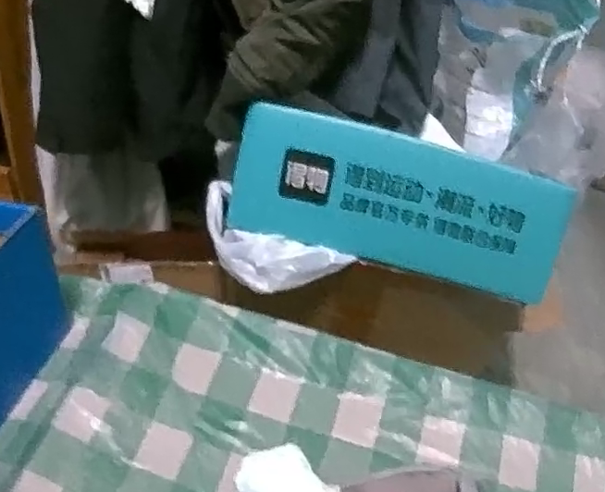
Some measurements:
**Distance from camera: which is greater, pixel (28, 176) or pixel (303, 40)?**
Out of pixel (28, 176) and pixel (303, 40), the one further from the camera is pixel (28, 176).

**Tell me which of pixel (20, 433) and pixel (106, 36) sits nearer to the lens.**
Between pixel (20, 433) and pixel (106, 36), the one closer to the camera is pixel (20, 433).

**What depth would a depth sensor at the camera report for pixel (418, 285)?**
The camera sees pixel (418, 285) at a depth of 61.0cm.

